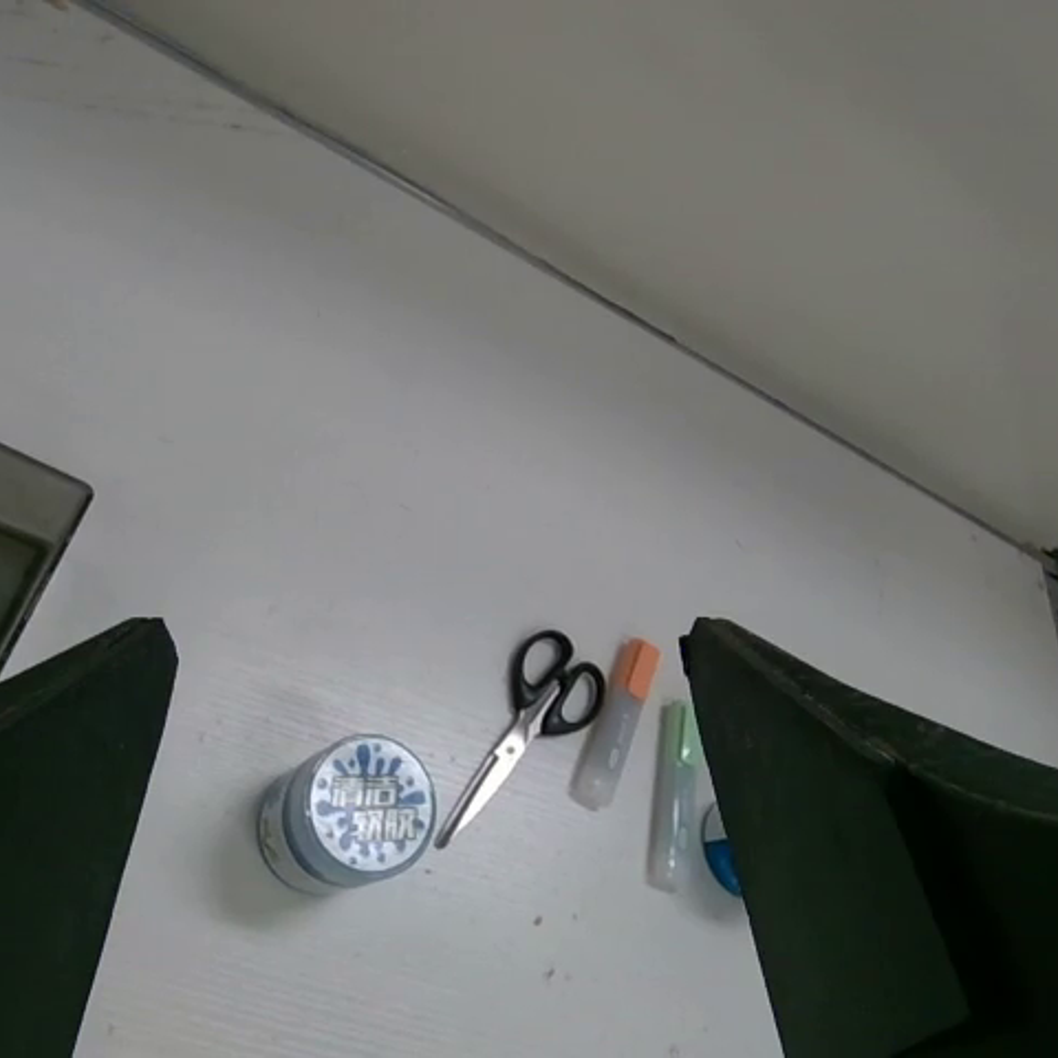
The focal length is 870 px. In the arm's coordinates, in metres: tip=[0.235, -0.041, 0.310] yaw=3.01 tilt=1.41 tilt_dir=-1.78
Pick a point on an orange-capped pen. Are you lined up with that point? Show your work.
Orange-capped pen: pixel (600, 765)
Going straight down, the gripper lands at: (143, 870)
Offset right in the picture ~ 0.249 m
Offset up in the picture ~ 0.075 m
Picture right, in the arm's axes = (cos(yaw), sin(yaw)) = (cos(3.01), sin(3.01)) = (-0.991, 0.131)
Picture up, in the arm's axes = (-sin(yaw), cos(yaw)) = (-0.131, -0.991)
Move = offset right * picture right + offset up * picture up = 0.249 * (-0.991, 0.131) + 0.075 * (-0.131, -0.991) = (-0.257, -0.042) m
New position = tip + move = (0.235, -0.041) + (-0.257, -0.042) = (-0.022, -0.083) m
Distance to move = sqrt((-0.257)**2 + (-0.042)**2) = 0.260 m
Lined up (within 0.02 m)? 0.260 >= 0.02, so no
